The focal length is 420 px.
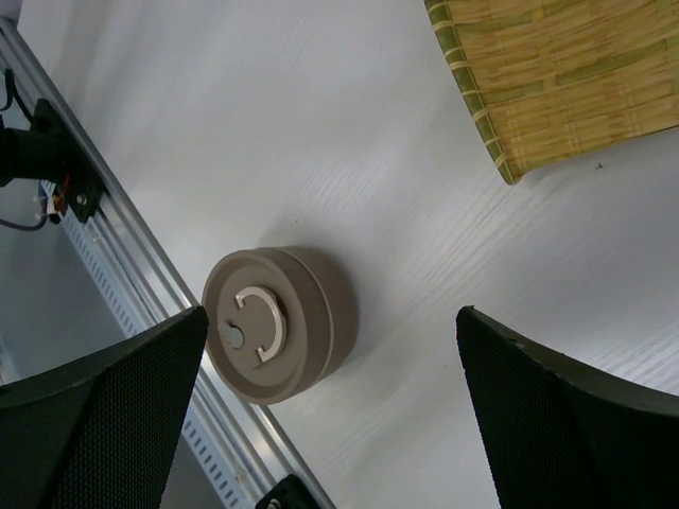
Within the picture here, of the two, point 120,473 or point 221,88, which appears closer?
point 120,473

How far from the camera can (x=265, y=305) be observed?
0.971ft

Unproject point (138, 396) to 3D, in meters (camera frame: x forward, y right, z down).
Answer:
(0.098, -0.048, 0.033)

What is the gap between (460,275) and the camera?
0.919ft

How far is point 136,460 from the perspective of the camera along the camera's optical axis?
9.7 centimetres

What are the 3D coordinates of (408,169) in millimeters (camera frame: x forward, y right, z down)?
(294, 49, -63)

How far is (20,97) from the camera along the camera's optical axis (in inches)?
24.92

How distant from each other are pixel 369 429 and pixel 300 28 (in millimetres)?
330

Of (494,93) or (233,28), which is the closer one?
(494,93)

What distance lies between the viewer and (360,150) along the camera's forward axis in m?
0.315

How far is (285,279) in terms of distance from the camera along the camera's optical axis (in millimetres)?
286

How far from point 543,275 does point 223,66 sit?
331mm

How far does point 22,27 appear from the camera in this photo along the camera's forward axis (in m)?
0.615

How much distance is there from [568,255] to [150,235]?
0.429 m

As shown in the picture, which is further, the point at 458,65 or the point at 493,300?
the point at 493,300

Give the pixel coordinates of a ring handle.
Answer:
[280,322]

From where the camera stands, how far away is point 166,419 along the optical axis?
114 millimetres

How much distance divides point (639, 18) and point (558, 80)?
0.042 m
